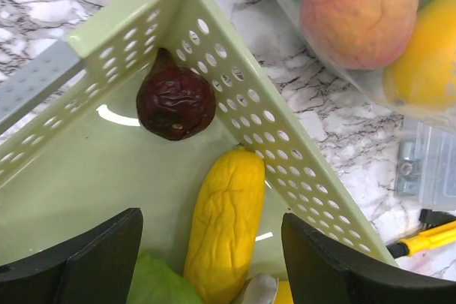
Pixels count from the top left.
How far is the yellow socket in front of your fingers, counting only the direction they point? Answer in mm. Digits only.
no yellow socket in this image
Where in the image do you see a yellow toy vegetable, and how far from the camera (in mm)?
(227, 218), 199 mm
